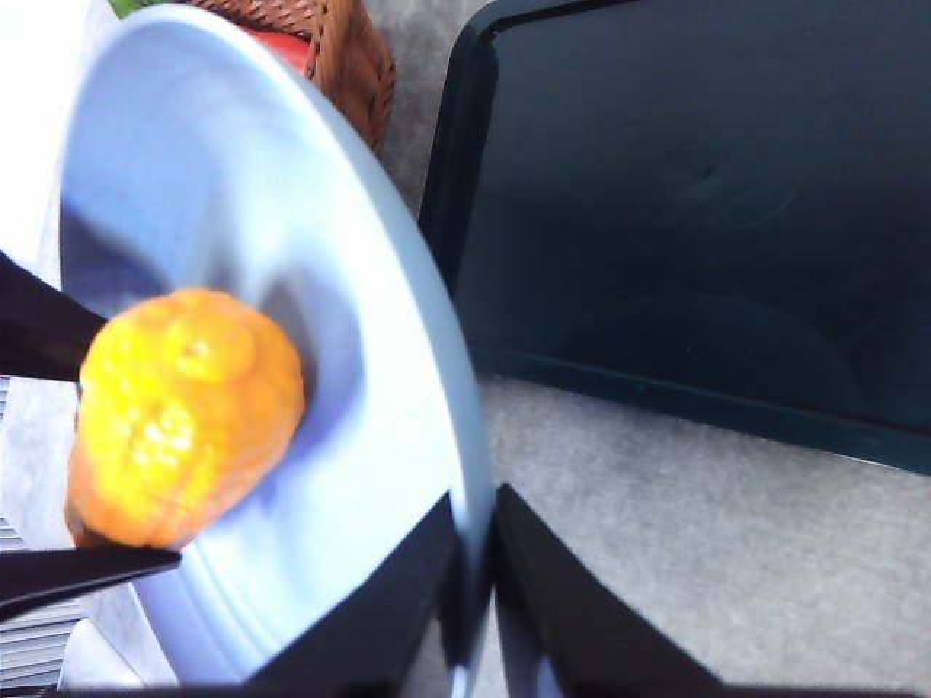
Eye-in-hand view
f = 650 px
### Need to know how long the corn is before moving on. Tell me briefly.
Roughly 6.9 centimetres at its longest.

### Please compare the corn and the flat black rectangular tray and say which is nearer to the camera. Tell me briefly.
Going with the corn.

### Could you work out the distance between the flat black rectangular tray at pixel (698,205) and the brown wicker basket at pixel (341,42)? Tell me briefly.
Close to 16.6 centimetres.

